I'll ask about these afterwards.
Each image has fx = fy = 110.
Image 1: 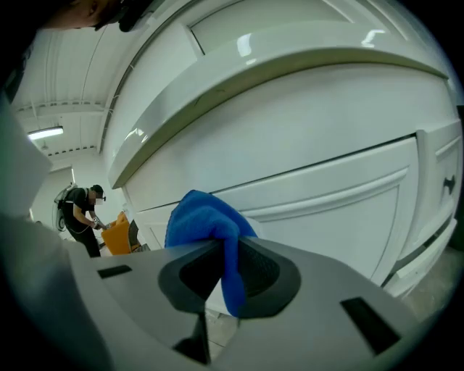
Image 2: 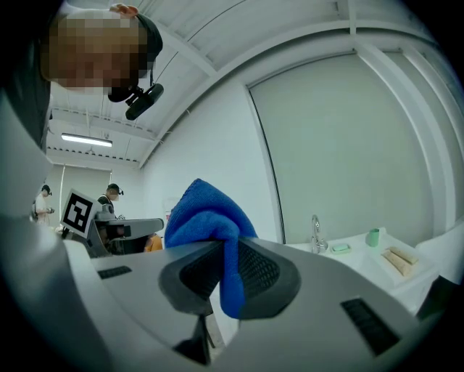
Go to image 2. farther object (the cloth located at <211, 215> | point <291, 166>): Point <291, 166>.
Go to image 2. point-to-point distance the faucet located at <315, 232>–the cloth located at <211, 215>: 76.3 centimeters.
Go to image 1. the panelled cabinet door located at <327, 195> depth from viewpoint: 8.6 centimeters.
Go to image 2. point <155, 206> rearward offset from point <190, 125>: 65.9 centimeters.
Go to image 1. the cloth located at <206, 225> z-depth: 9.7 centimeters.
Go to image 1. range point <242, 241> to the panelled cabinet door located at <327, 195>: 9.2 centimeters.
